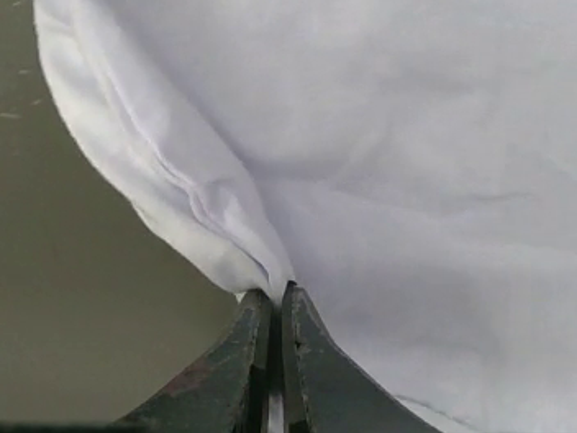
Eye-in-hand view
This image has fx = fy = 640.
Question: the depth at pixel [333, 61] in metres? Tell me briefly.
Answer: About 0.159 meters from the camera.

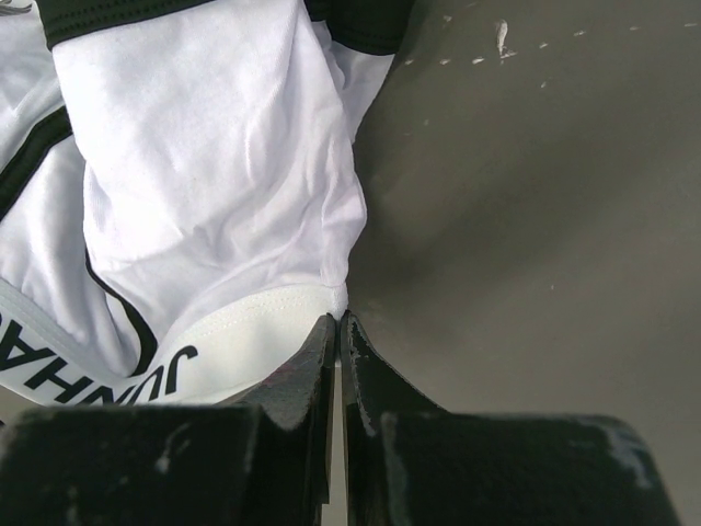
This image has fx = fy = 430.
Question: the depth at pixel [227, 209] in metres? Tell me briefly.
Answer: About 0.150 meters from the camera.

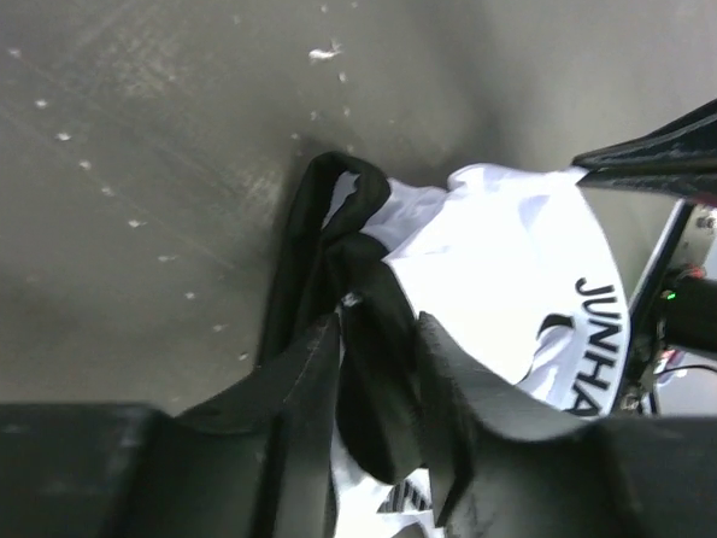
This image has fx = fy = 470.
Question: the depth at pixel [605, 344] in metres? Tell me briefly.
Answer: About 0.250 meters from the camera.

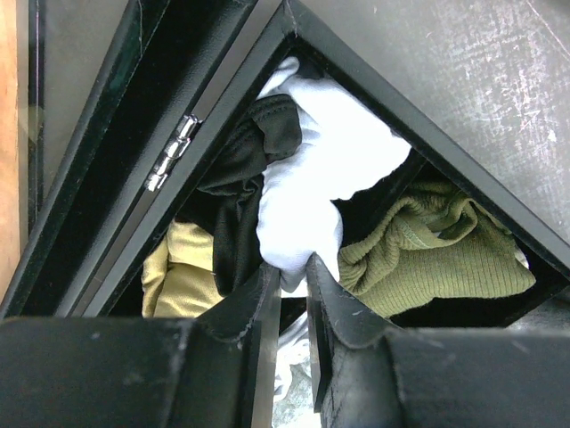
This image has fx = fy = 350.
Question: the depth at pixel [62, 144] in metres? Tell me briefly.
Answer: About 0.192 meters from the camera.

